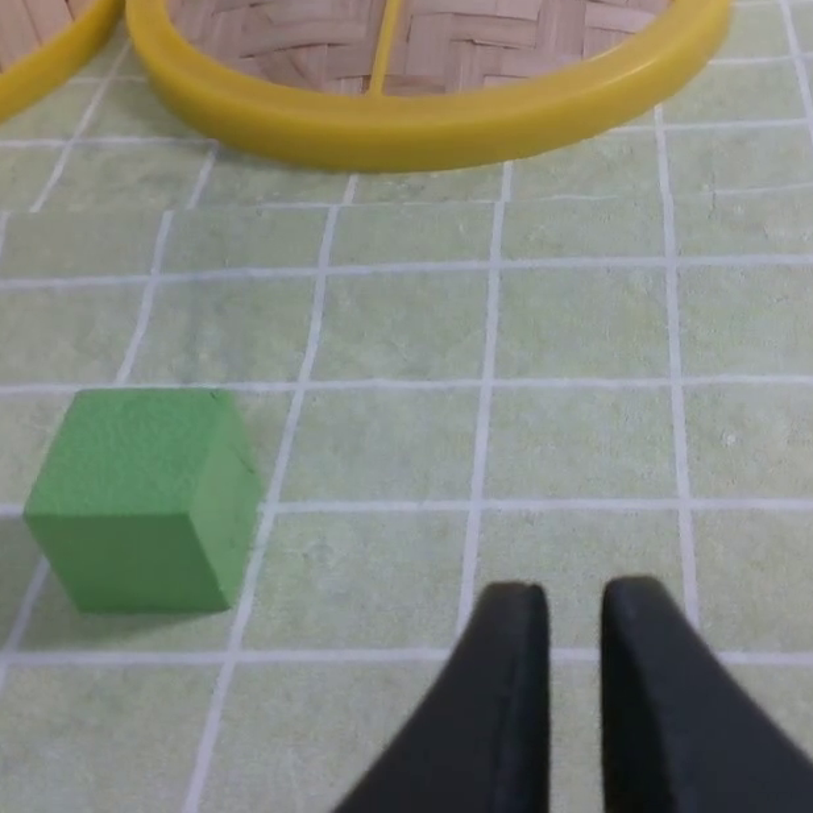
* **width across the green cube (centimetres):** 5.0
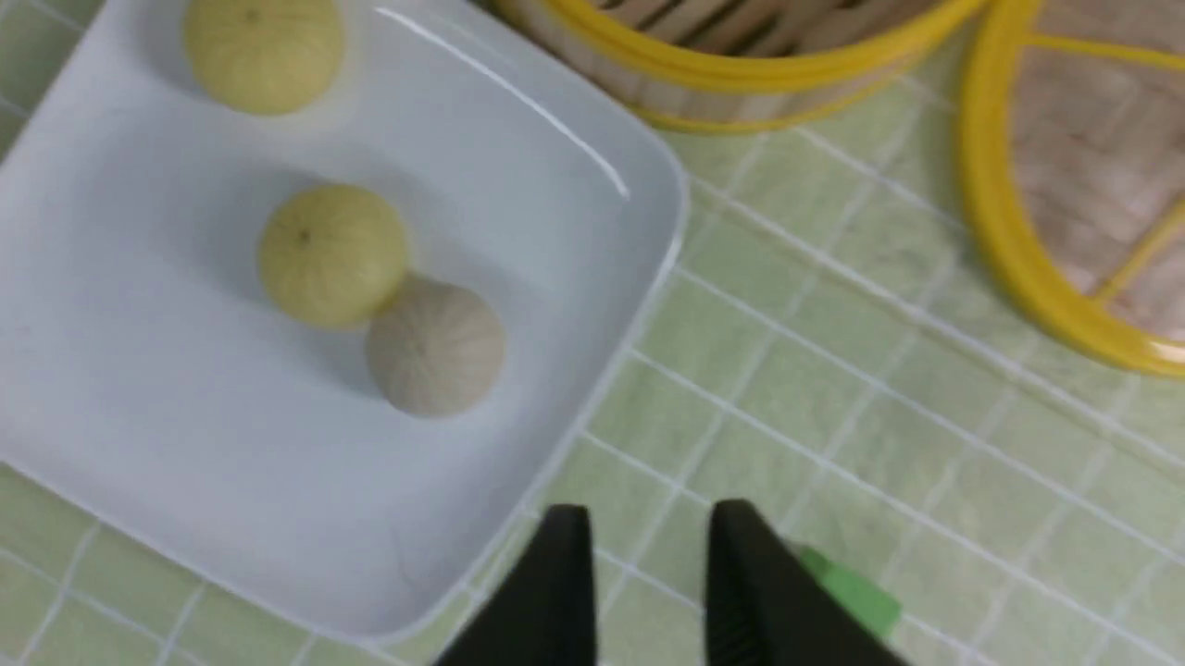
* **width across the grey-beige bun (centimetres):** 5.3
